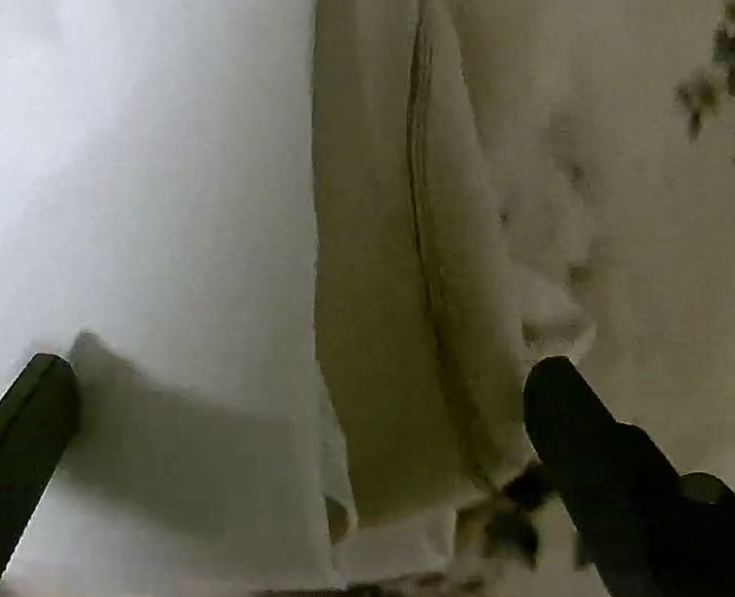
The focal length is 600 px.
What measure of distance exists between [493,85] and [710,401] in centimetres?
17.2

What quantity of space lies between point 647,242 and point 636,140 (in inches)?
1.73

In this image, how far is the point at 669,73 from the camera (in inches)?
9.39

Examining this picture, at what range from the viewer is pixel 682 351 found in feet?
0.789

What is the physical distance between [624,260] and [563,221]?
0.032 metres

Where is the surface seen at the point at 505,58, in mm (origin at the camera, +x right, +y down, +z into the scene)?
(61, -101, 242)

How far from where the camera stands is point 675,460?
241 mm

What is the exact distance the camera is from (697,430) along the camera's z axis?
241 millimetres

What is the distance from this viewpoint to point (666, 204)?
24.0 centimetres

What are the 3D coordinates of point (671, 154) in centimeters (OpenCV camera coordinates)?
(13.6, -5.7, 23.9)

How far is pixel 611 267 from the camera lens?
9.51 inches

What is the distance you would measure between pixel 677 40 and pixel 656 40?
1.2cm

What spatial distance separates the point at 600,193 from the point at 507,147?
45 mm

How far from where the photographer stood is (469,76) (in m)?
0.242

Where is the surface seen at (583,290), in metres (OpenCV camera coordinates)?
(0.090, -0.001, 0.242)

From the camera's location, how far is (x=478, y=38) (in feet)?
0.793

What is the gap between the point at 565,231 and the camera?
242mm
